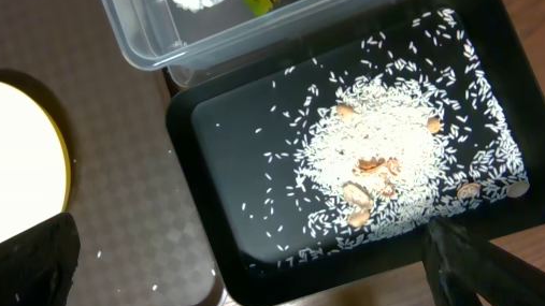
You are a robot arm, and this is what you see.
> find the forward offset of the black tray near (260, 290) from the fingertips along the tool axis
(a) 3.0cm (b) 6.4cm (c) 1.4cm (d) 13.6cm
d
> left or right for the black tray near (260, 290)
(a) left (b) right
b
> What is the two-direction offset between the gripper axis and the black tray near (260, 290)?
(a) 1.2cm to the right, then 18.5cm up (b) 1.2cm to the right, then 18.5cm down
b
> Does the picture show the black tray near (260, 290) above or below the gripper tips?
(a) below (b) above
a
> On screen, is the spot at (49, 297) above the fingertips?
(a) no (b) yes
a
